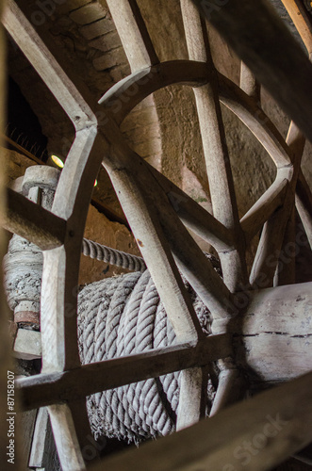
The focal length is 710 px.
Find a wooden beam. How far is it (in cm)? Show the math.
Location: (119, 372)
Edge pixels: (21, 397), (230, 346)
Size in pixels = sqrt((230 - 21)**2 + (397 - 346)**2) = 215 px
Real size ~ 55.0 cm
Depth = focal length * real size / size in pixels = 710 * 55.0 / 215 = 181.6 cm
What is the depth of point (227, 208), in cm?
245.1
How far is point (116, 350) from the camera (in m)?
2.486
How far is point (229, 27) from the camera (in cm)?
147.7
